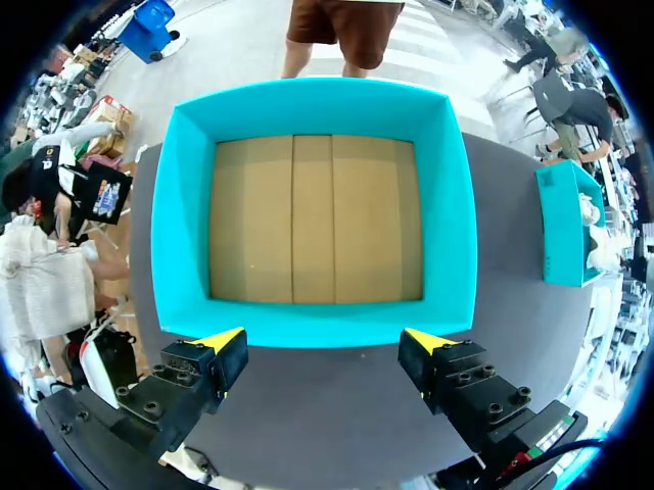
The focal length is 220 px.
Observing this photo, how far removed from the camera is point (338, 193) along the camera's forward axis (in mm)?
330

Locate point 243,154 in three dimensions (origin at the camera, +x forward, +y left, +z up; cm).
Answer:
(32.6, 13.9, 16.3)

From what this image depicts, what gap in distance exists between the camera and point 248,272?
0.329 m

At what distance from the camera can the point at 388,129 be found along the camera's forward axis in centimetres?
30.0

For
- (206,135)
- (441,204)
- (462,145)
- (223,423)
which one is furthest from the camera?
(223,423)

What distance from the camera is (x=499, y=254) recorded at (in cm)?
34.0

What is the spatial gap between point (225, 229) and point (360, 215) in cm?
21.9

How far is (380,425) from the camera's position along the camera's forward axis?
339 mm

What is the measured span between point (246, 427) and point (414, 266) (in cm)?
48.7

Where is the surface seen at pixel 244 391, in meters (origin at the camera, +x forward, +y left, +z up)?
(0.335, 0.157, -0.277)

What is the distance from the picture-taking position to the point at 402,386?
339 mm

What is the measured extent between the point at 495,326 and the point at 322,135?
1.705 ft

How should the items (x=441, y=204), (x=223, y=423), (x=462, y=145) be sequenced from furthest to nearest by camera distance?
(x=223, y=423)
(x=441, y=204)
(x=462, y=145)

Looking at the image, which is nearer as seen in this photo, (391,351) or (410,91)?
(410,91)

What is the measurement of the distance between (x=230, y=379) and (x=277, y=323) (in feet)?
0.551

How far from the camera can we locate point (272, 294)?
1.080ft

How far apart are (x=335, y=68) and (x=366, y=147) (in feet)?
4.181

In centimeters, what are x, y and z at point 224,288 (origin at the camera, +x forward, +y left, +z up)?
(32.9, 16.8, -6.4)

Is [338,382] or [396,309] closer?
[396,309]

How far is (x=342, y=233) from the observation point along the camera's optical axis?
33.0 cm

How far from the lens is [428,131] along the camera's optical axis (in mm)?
267

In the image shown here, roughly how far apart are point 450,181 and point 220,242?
0.356 meters

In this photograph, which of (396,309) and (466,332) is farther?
(466,332)
